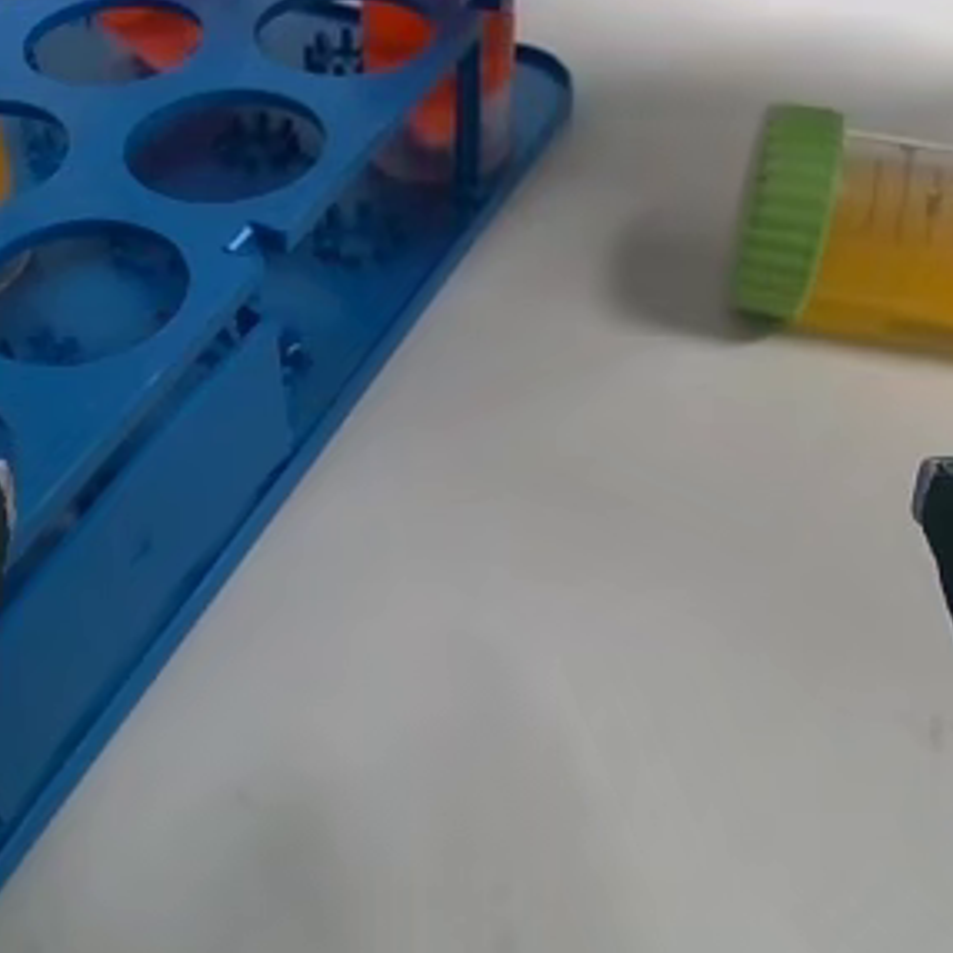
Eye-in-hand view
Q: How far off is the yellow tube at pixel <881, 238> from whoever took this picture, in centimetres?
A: Around 20.2 centimetres
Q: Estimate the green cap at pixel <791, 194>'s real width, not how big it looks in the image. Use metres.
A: Around 0.012 metres
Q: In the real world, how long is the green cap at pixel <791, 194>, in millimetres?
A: Around 34 millimetres
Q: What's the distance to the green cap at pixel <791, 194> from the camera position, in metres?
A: Around 0.202 metres
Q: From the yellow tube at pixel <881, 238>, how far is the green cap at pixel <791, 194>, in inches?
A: Around 0.6 inches
